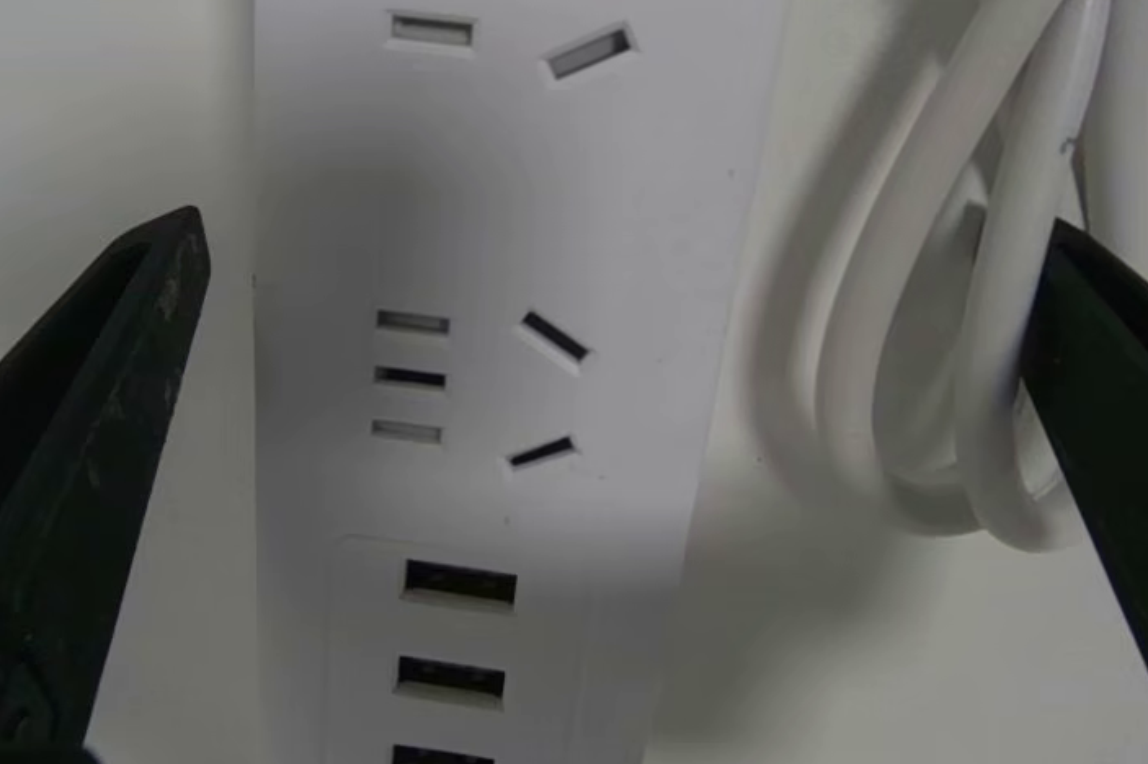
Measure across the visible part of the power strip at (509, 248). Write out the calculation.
Physical size ≈ 4.7 cm
Endpoints: (260, 247), (737, 250)
Size in pixels = √((737 − 260)² + (250 − 247)²) = 477 px
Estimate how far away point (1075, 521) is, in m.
0.13
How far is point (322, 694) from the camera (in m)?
0.13
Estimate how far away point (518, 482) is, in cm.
11.3
